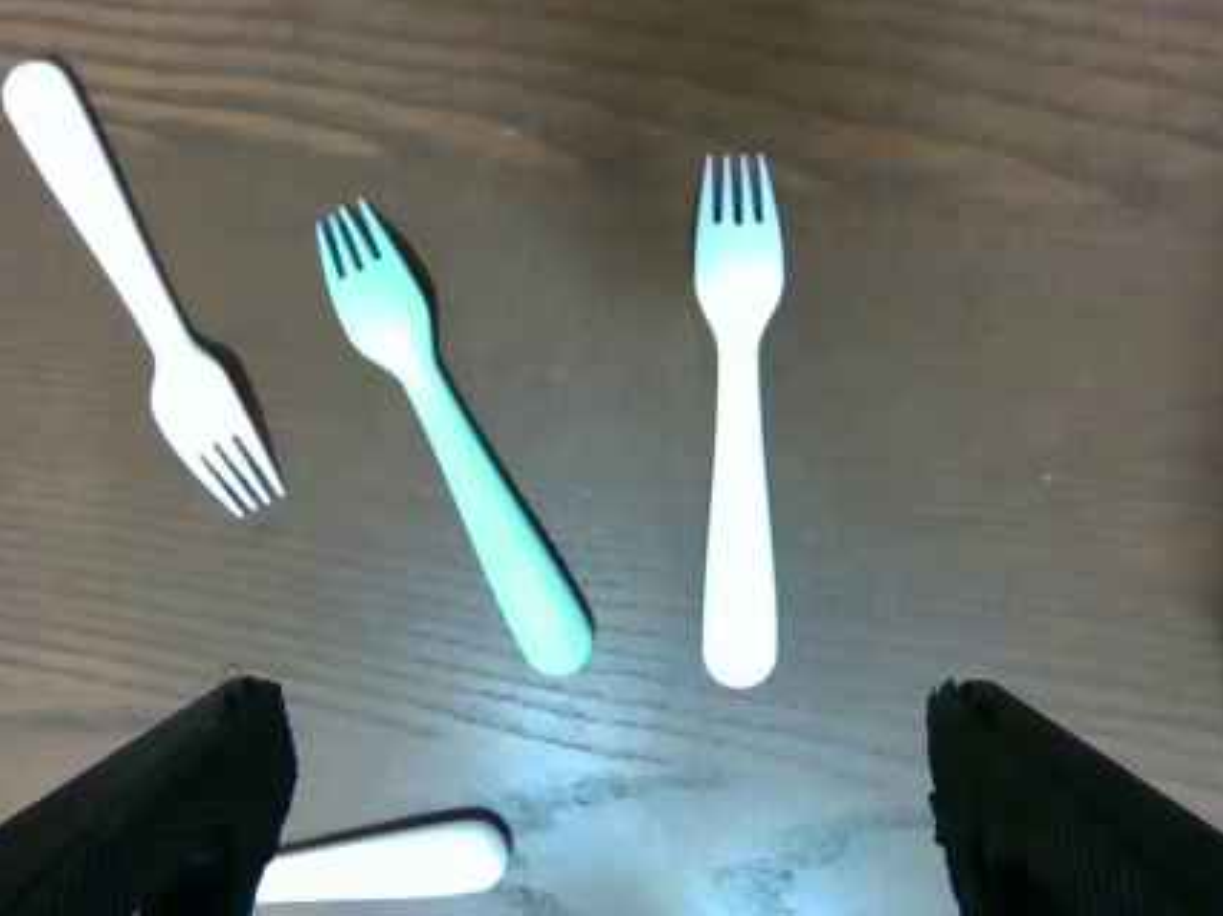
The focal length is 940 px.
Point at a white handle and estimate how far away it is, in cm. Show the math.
Position in the image: (47, 110)
Edges: (21, 64), (176, 343)
Apparent size = sqrt((176 - 21)^2 + (343 - 64)^2) = 319 px
Actual size: about 10.2 cm
Distance from the camera = focal length * actual size / apparent size = 940 * 10.2 / 319 = 30.1 cm
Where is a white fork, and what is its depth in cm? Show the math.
Position in the image: (199, 412)
Edges: (26, 65), (248, 509)
Apparent size = sqrt((248 - 26)^2 + (509 - 65)^2) = 496 px
Actual size: about 15.8 cm
Distance from the camera = focal length * actual size / apparent size = 940 * 15.8 / 496 = 29.9 cm
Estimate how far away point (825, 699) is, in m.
0.28
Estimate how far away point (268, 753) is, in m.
0.10
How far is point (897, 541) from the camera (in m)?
0.28
